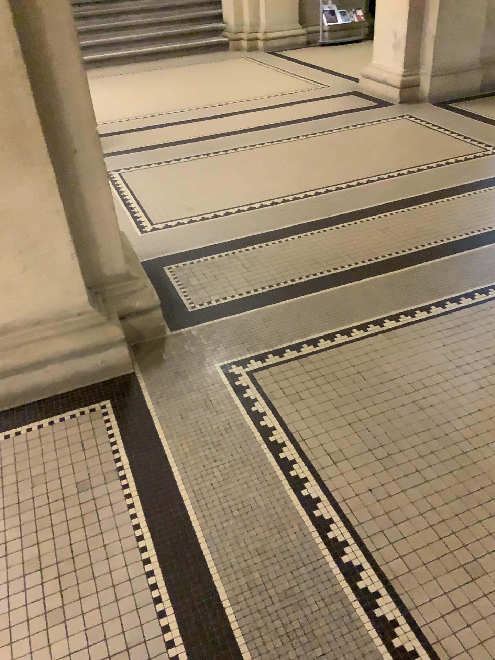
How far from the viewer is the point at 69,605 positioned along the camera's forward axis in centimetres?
144

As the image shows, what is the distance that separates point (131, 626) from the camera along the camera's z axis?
1.38m

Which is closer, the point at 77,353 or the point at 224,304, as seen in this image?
the point at 77,353

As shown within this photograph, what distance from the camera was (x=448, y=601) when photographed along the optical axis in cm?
138

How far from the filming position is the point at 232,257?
9.77 ft

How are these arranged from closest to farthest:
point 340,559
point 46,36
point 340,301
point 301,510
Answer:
point 340,559 < point 301,510 < point 46,36 < point 340,301

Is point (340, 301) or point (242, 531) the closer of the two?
point (242, 531)

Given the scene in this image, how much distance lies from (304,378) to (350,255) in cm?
105

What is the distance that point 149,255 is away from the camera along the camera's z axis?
307 centimetres

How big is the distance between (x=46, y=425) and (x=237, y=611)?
993 mm

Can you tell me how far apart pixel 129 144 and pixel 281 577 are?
13.7 feet

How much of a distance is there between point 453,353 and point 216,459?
1.04m

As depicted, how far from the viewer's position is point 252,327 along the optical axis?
2.42 m

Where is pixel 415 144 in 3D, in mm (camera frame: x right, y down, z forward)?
(1332, -1409, 4340)

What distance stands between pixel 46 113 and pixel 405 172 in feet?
8.82

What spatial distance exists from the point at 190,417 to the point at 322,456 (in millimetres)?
494

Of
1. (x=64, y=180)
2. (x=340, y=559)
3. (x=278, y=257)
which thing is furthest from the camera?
(x=278, y=257)

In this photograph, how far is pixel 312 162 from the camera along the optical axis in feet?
13.6

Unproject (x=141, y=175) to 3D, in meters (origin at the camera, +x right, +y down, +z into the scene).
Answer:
(-0.78, -1.10, 4.11)

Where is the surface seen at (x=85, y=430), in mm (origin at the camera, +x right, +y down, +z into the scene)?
(-575, 384, 1959)

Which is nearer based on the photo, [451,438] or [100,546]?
[100,546]

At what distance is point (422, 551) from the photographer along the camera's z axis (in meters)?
1.49

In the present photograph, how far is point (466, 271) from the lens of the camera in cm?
270
